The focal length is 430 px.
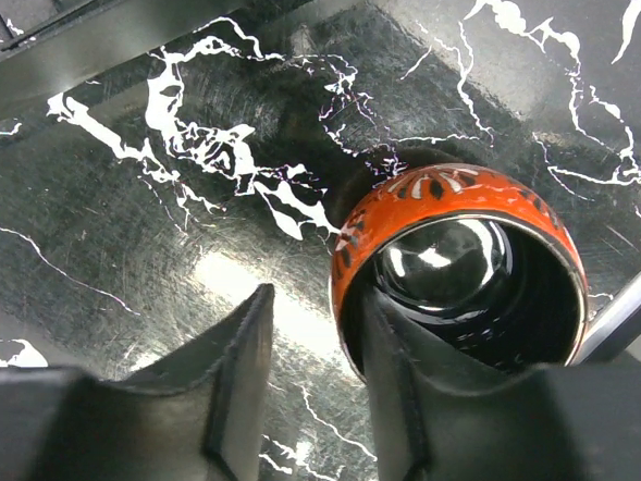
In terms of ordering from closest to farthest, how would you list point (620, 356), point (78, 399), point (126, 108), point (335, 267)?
point (78, 399) → point (335, 267) → point (126, 108) → point (620, 356)

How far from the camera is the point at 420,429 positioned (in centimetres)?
6.2

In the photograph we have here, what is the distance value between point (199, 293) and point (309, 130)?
0.086 metres

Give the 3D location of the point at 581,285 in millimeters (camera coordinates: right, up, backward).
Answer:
(77, -13, -124)

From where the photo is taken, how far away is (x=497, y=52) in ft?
0.531

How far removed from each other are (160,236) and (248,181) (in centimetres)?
4.5

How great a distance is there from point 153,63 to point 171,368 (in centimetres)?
12.8

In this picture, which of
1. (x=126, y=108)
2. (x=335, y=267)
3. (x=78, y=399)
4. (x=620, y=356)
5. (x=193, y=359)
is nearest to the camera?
(x=78, y=399)

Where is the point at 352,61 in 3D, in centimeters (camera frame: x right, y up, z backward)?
(1.2, 6.8, -16.2)

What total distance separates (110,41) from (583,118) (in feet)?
0.565

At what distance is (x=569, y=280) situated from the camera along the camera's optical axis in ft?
0.413

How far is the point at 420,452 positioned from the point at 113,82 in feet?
0.541

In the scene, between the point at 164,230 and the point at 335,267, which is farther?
the point at 164,230

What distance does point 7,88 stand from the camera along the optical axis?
113mm

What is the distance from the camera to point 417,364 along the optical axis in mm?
80

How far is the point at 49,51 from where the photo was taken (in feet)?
0.341

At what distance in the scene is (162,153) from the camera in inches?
6.72

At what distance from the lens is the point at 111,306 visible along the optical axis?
19.0 cm

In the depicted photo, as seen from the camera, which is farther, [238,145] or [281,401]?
[281,401]

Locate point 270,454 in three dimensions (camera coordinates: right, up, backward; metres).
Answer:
(-0.026, -0.109, -0.216)

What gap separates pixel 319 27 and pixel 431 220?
0.293ft

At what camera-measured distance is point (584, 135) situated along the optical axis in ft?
0.564

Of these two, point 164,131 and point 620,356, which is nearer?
point 164,131
